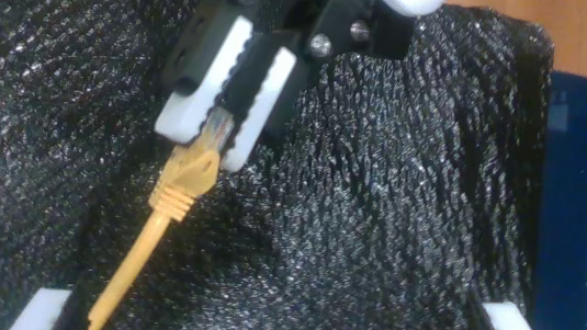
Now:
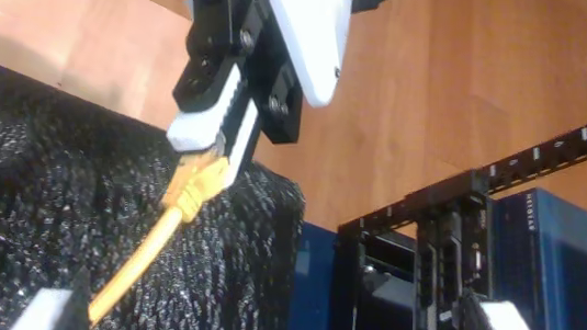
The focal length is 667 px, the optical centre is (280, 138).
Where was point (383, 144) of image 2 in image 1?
out of view
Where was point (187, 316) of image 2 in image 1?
[421, 183]
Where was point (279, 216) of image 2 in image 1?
[520, 66]
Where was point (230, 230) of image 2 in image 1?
[462, 89]
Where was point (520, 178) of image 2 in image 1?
out of view
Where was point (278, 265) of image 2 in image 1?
[524, 122]
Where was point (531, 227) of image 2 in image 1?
out of view
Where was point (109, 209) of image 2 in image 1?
[325, 81]
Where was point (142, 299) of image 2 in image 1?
[371, 169]
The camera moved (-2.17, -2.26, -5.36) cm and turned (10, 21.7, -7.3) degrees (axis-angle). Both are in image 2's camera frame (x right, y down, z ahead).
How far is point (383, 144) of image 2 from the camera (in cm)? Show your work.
Same point in image 1: out of view, so can't triangulate
Estimated depth ≈ 229.4 cm
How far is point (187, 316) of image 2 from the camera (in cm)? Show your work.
Same point in image 1: (421, 183)
Lens distortion: small
With the camera's turn undone = (421, 183) rotated by (-10, -21.7, 7.3) degrees = (151, 305)
Parallax in x = 151 − 187 = -36 px
Pixels from centre = 151 − 280 = -129 px
Depth = (focal length × move right − pixels from centre × move ahead) ÷ parallax = (667 × (-2.17) − (-129) × (-5.36)) ÷ (-36) = (-1447.39 − 691.44) ÷ (-36) = -2138.83 ÷ (-36) = 59.4 cm
